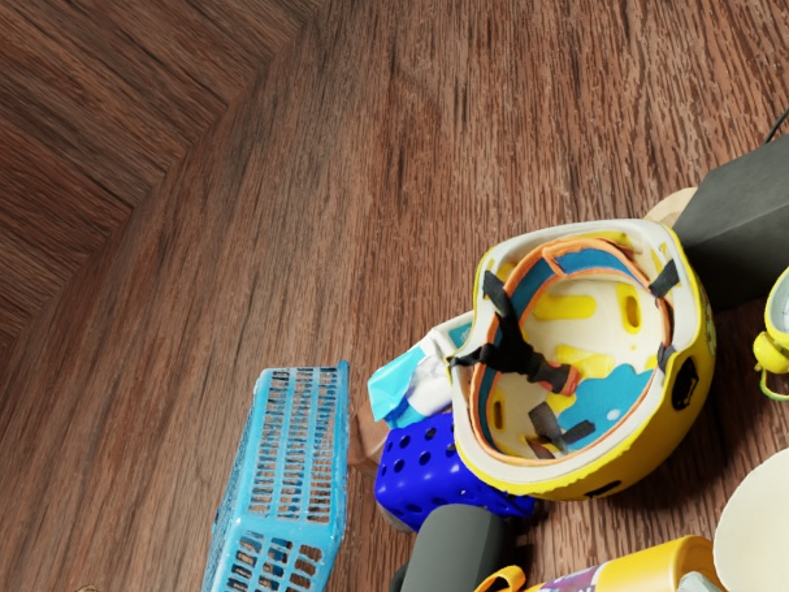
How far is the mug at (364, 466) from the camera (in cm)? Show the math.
Endpoints: (361, 397), (389, 527)
True span ≈ 12.6 cm
Apparent span = √((389 - 361)² + (527 - 397)²) = 133 px
Focal length ≈ 1190 px
Depth = focal length · true span / apparent span = 1190 · 12.6 / 133 = 112.7 cm
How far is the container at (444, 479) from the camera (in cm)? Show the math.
Endpoints: (375, 499), (536, 500)
True span ≈ 13.8 cm
Apparent span = √((536 - 375)² + (500 - 499)²) = 161 px
Depth = focal length · true span / apparent span = 1190 · 13.8 / 161 = 102.0 cm
